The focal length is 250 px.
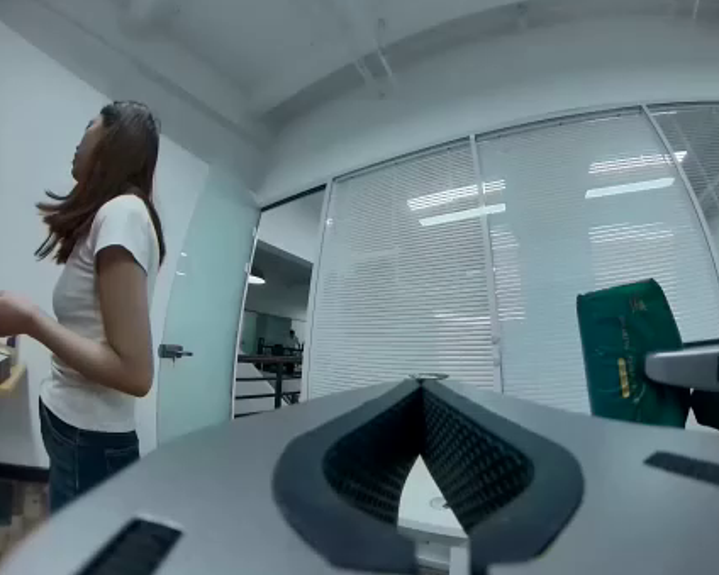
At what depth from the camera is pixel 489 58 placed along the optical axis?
1.37 metres

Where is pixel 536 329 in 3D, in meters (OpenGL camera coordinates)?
(0.764, -0.207, -0.949)

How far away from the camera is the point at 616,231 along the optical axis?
0.79 meters

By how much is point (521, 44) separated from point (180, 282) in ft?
10.66

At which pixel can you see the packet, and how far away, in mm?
(631, 346), 161 mm

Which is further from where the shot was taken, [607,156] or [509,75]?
[509,75]

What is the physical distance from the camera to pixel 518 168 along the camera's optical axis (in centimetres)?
113.7

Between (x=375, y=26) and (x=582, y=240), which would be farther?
(x=375, y=26)

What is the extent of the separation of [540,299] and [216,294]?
227.8 cm

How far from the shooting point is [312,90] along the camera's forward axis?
2246 millimetres

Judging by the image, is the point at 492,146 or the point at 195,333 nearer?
the point at 492,146

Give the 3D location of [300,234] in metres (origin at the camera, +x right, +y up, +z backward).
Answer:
(-0.745, 0.648, -3.215)

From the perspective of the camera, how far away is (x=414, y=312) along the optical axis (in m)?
1.32

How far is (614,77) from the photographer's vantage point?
2.611ft

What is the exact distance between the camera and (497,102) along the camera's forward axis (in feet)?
4.12

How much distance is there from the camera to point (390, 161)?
165.7 cm

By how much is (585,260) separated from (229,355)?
8.467ft

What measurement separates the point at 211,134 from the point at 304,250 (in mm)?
1654
